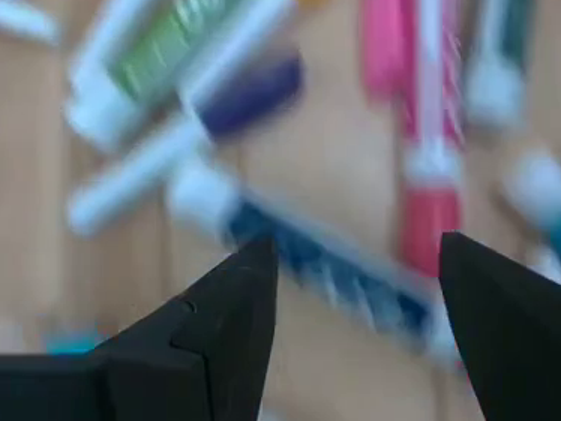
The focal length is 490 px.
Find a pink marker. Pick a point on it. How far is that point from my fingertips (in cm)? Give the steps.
Where the fingertips would meet: at (359, 248), depth ≈ 10.9 cm
Pink marker: at (432, 95), depth ≈ 14.3 cm
Forward = object depth - fingertip depth = 14.3 - 10.9 = 3.4 cm
Right of the fingertips ≈ 2.5 cm
Down from the fingertips ≈ -3.9 cm
Straight-line distance = sqrt(forward^2 + right^2 + down^2) = sqrt(3.4^2 + 2.5^2 + (-3.9)^2) = 5.7 cm
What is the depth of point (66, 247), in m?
0.152
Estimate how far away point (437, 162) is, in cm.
14.0
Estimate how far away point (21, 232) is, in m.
0.153
